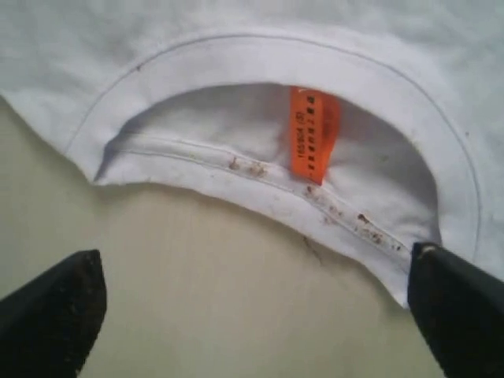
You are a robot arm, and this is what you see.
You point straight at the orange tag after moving 2.6 cm to the right and 2.9 cm up.
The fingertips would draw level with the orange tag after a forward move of 5.9 cm.
